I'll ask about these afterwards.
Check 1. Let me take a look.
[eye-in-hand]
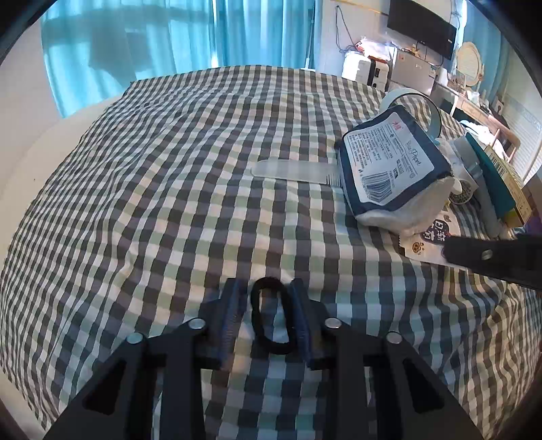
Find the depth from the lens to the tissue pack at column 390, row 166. around 5.1 inches
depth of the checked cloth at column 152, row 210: around 5.7 inches
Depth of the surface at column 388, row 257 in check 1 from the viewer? around 4.7 inches
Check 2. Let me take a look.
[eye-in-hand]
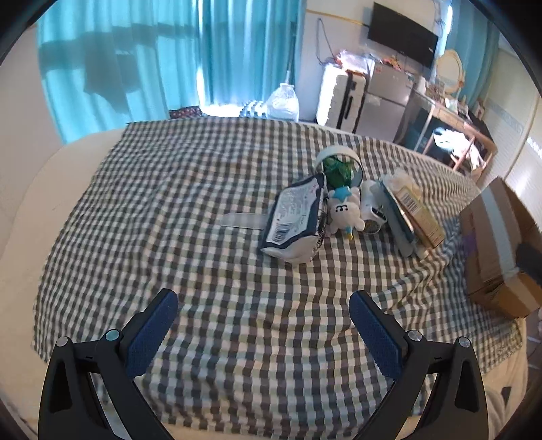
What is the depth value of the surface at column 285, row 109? around 51.2 inches
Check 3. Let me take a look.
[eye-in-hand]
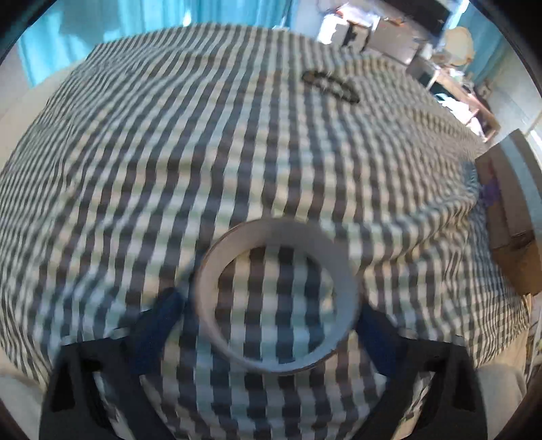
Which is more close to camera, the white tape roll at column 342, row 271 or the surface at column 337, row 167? the white tape roll at column 342, row 271
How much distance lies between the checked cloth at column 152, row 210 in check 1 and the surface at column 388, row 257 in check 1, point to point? around 6.8 inches
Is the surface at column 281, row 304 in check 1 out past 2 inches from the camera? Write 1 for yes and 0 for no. 1
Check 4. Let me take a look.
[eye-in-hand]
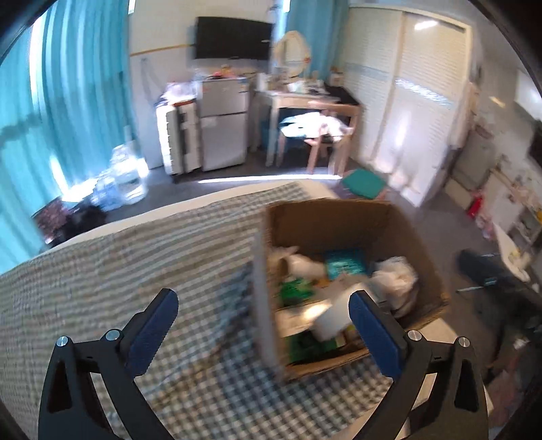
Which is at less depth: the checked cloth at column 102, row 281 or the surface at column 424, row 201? the checked cloth at column 102, row 281
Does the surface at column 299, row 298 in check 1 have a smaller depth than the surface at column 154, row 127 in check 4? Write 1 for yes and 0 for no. 1
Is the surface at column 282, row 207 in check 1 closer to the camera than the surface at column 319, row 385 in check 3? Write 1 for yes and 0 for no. 0
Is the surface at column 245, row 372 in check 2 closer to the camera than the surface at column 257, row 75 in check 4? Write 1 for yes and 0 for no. 1
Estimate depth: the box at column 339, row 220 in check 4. around 13.1 inches
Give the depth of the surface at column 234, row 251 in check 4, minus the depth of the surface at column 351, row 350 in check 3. 11.4 inches
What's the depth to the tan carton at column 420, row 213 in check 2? around 9.5 inches
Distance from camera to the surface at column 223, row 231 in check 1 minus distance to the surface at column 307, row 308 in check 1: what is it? around 1.9 inches
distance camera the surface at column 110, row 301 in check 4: around 11.6 inches
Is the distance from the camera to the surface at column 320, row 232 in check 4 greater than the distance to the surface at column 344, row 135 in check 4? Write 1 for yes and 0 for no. 0
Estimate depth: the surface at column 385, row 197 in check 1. around 4.8 inches
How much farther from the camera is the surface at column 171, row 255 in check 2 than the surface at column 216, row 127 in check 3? 3.9 inches
